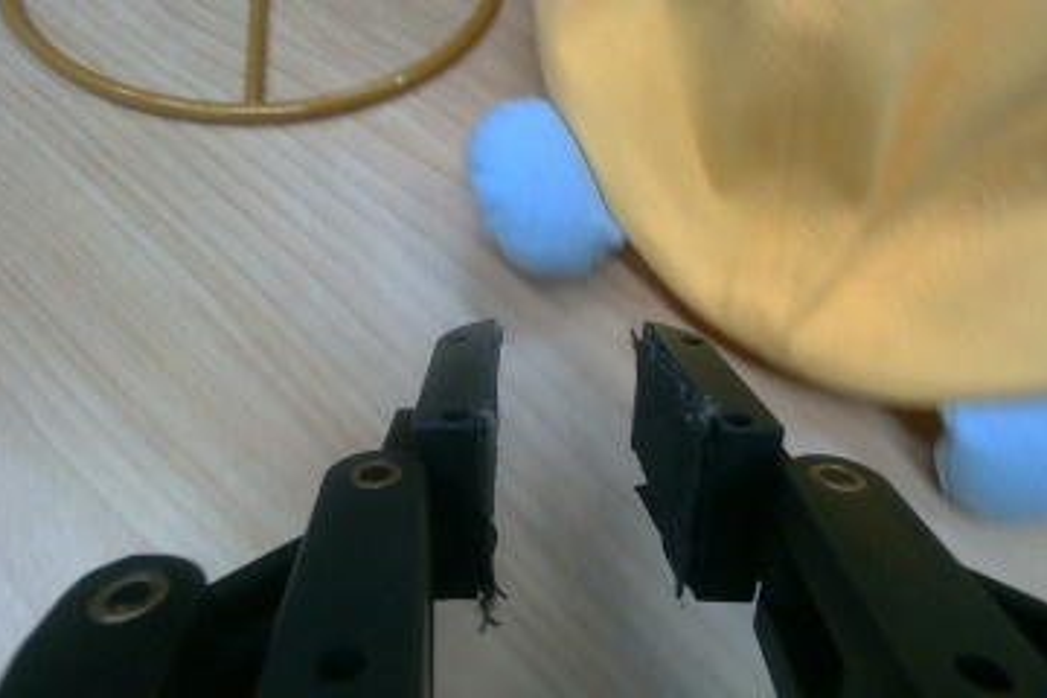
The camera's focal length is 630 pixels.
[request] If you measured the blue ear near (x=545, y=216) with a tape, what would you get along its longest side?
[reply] 0.042 m
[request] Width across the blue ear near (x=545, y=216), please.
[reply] 0.027 m
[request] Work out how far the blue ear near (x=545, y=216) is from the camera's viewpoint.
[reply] 0.141 m
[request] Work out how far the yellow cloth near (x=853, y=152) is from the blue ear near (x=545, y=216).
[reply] 0.066 m
